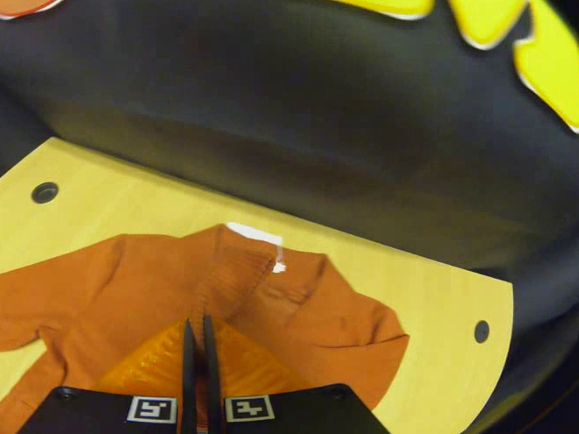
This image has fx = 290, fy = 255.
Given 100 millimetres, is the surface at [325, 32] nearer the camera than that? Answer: no
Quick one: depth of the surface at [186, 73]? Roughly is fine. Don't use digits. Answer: two hundred thirty-six millimetres
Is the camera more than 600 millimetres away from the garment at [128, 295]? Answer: no
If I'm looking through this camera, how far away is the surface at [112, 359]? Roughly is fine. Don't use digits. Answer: two hundred thirty-six millimetres
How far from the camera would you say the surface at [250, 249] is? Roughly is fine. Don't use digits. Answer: three hundred ninety-four millimetres
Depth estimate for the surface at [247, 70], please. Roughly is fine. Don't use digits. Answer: two hundred twenty-seven millimetres
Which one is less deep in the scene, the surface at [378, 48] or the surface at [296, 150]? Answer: the surface at [378, 48]
